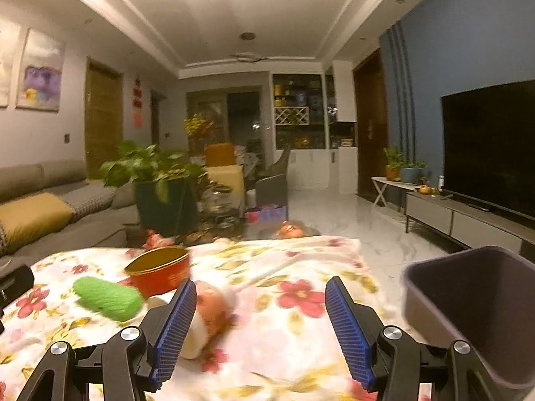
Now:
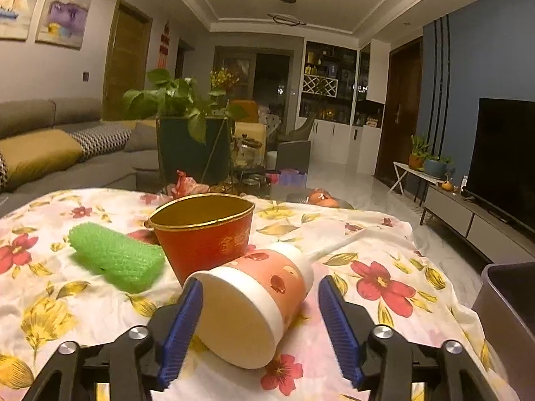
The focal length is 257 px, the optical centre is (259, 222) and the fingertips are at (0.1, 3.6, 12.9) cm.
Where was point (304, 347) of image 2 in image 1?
[231, 343]
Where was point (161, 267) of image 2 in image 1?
[141, 302]
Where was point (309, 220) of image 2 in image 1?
[258, 253]
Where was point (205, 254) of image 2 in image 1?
[160, 287]
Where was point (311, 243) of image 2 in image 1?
[254, 272]
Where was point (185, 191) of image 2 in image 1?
[152, 245]
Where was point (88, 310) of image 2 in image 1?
[92, 335]
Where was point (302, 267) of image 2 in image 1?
[226, 290]
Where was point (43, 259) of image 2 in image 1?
[55, 305]
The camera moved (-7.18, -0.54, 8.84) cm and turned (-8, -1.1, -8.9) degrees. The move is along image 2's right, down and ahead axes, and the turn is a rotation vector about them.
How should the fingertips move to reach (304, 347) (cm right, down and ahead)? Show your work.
In image 1: (231, 343)
Lens distortion: too large to triangulate
Estimated depth ≈ 16.3 cm
Right of the camera ≈ 3.2 cm
Down from the camera ≈ 8.8 cm
From the fingertips = (right, down, depth) − fingertips = (3.2, 8.8, 16.3) − (0.1, 3.6, 12.9) = (3.1, 5.2, 3.4) cm
Between the fingers? no
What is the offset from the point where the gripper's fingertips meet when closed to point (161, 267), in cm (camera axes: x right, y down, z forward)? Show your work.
In image 1: (141, 302)
Lens distortion: too large to triangulate
Estimated depth ≈ 24.3 cm
Right of the camera ≈ -10.0 cm
Down from the camera ≈ 4.6 cm
From the fingertips = (right, down, depth) − fingertips = (-10.0, 4.6, 24.3) − (0.1, 3.6, 12.9) = (-10.1, 1.0, 11.4) cm
Between the fingers? no
